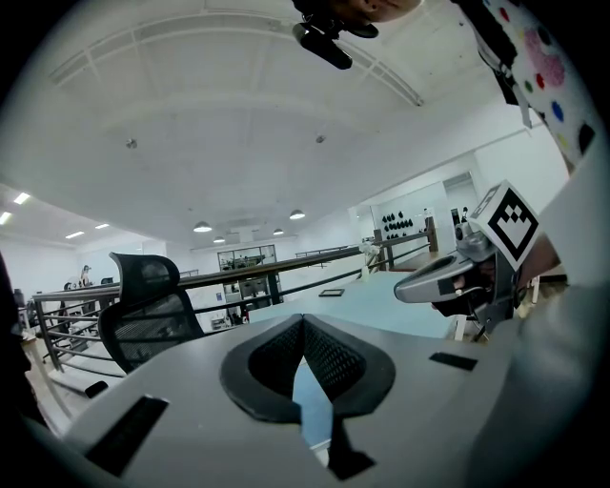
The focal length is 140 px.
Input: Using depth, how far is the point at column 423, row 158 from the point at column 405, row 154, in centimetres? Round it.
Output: 40
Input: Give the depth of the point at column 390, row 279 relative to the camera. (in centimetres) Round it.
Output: 96
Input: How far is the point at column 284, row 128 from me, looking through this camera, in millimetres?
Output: 2471
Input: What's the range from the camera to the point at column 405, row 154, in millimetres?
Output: 2364
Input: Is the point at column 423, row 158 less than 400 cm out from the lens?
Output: Yes.
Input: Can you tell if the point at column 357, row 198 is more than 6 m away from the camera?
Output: No.
